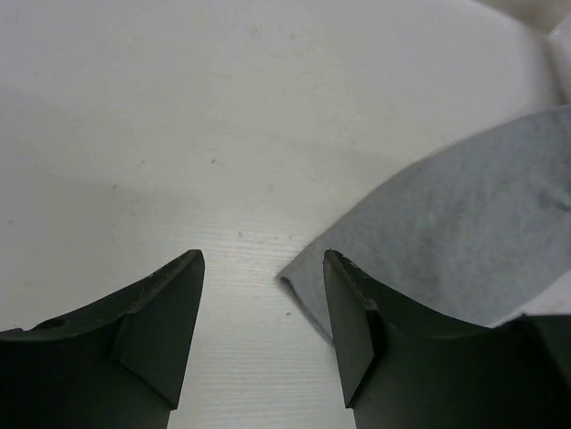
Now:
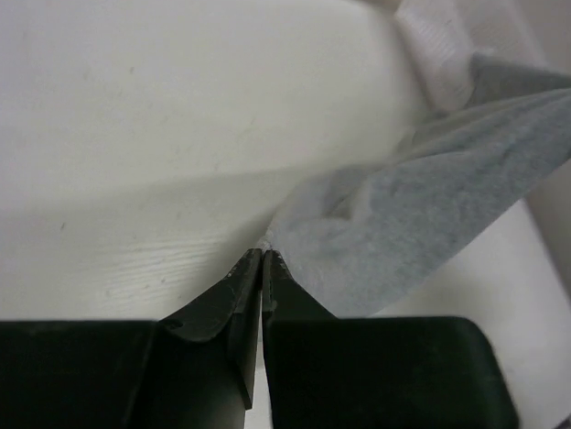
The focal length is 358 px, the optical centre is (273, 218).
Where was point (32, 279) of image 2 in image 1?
[180, 202]
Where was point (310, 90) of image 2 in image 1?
[450, 91]
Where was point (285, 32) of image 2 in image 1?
[433, 31]
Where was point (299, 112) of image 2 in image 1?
[437, 110]
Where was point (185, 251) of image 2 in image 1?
[314, 215]
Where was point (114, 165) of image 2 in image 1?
[264, 118]
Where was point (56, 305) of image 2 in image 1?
[195, 231]
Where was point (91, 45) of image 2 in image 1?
[260, 8]
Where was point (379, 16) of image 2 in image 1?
[529, 34]
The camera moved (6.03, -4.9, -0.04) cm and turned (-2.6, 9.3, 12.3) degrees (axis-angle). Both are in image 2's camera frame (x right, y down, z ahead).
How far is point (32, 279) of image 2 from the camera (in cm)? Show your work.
In image 1: (180, 202)
Lens distortion: small
Without the rotation = (180, 202) rotated by (2.6, -9.3, -12.3) degrees = (112, 212)
Disparity in x = 112 - 32 = 80 px
Pixels from centre = 112 - 273 = -161 px
Depth = (focal length * move right - pixels from centre * move ahead) / disparity = (358 * 6.03 - (-161) * (-0.04)) / 80 = (2158.74 - 6.44) / 80 = 2152.3 / 80 = 26.9 cm
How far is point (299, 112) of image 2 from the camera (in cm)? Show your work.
In image 1: (437, 110)
Lens distortion: small
Without the rotation = (437, 110) rotated by (2.6, -9.3, -12.3) degrees = (347, 73)
Disparity in x = 347 - 299 = 48 px
Pixels from centre = 347 - 273 = 74 px
Depth = (focal length * move right - pixels from centre * move ahead) / disparity = (358 * 6.03 - 74 * (-0.04)) / 48 = (2158.74 - (-2.96)) / 48 = 2161.7 / 48 = 45.0 cm
